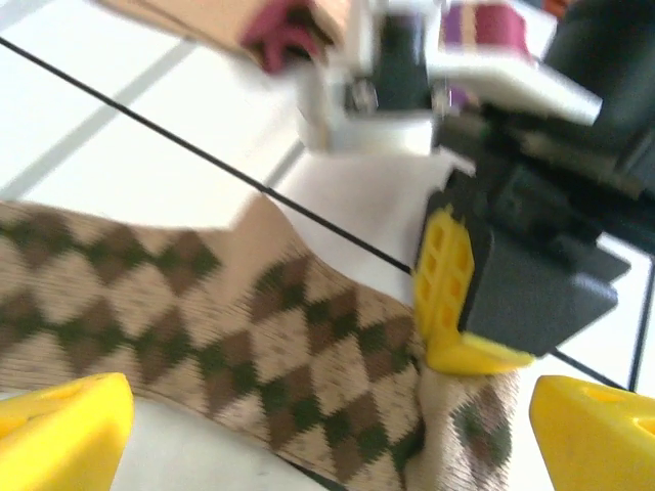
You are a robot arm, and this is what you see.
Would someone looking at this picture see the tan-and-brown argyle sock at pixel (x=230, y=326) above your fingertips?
yes
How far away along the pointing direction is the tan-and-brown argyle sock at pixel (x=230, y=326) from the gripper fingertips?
7.5 cm
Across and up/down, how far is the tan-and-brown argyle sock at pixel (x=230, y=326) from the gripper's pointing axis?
4.4 cm left, 3.8 cm down
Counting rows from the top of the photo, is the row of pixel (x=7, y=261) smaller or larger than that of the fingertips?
smaller
